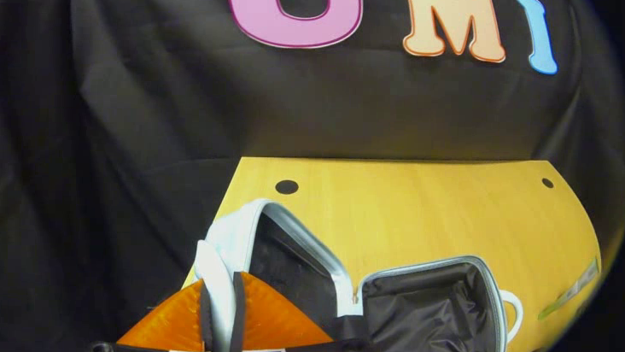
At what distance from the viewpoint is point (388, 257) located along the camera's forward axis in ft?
0.831

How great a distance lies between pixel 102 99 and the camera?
0.259 meters

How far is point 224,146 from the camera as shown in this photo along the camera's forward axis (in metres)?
0.342

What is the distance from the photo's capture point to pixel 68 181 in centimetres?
28.8

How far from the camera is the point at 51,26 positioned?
0.562 feet

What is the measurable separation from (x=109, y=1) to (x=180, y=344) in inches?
14.11

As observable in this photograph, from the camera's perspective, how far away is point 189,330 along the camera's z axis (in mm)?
80

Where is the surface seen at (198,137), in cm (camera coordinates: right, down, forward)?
(-14.6, -5.7, 32.6)

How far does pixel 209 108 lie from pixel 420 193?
0.287 metres

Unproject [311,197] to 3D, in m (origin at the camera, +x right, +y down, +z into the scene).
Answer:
(-0.001, 0.028, 0.312)

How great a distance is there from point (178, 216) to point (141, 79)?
0.857ft

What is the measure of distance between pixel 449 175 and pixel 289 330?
13.70 inches

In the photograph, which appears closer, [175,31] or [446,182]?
[175,31]

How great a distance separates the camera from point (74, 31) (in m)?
0.190

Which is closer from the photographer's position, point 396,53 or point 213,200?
point 396,53

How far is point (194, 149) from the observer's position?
0.337 meters

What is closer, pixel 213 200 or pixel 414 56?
pixel 414 56

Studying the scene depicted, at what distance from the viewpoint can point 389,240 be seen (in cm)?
27.0

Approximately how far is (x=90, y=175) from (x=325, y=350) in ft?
1.346

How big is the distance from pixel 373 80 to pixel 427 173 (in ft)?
0.533

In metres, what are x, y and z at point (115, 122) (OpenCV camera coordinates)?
(-0.254, -0.080, 0.284)
